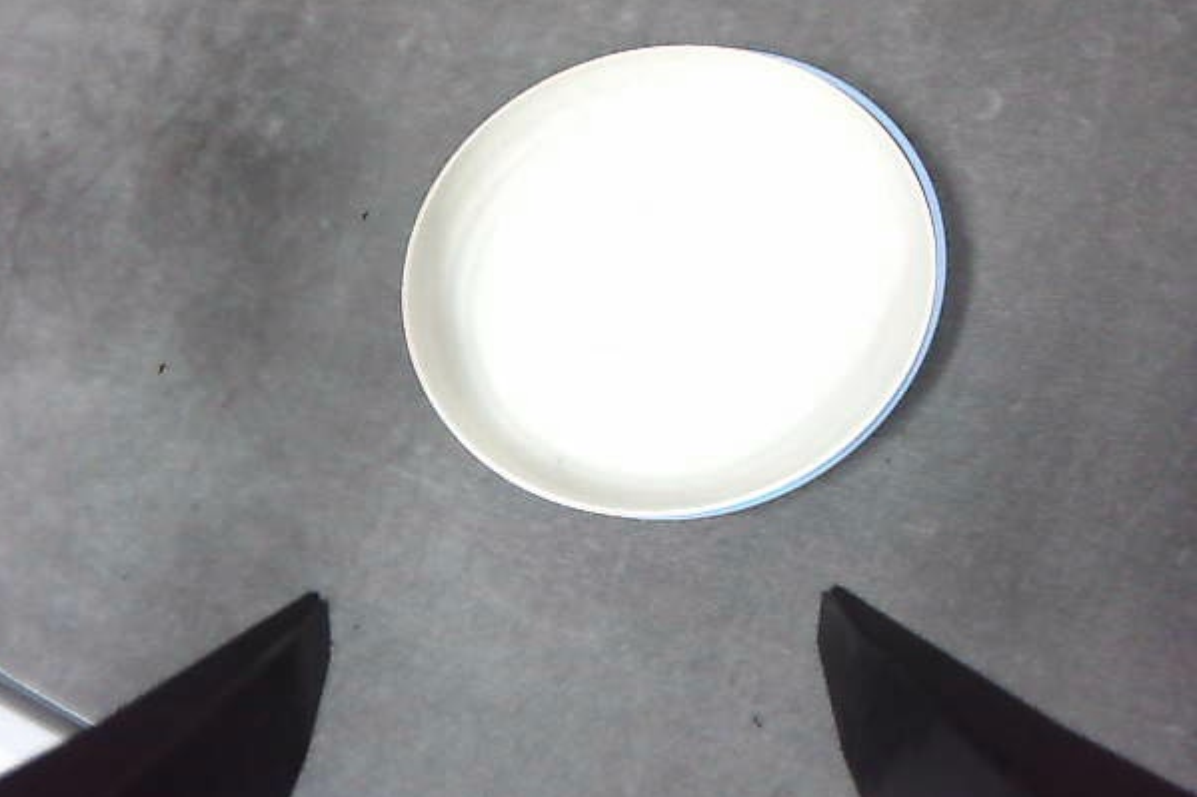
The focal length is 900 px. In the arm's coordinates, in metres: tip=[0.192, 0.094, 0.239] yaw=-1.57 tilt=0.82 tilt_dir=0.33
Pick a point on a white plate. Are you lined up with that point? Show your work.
White plate: at (674, 272)
Where the gripper would land if lowered straight down: (768, 720)
Offset right in the image ~ -0.025 m
Offset up in the image ~ 0.176 m
Image right, in the arm's axes = (cos(yaw), sin(yaw)) = (cos(-1.57), sin(-1.57)) = (0.001, -1.000)
Image up, in the arm's axes = (-sin(yaw), cos(yaw)) = (1.000, 0.001)
Move = offset right * image right + offset up * image up = -0.025 * (0.001, -1.000) + 0.176 * (1.000, 0.001) = (0.176, 0.025) m
Goal = tip + move = (0.192, 0.094) + (0.176, 0.025) = (0.368, 0.119) m
Length of the move = sqrt(0.176**2 + 0.025**2) = 0.178 m
Lined up (within 0.02 m)? 0.178 >= 0.02, so no
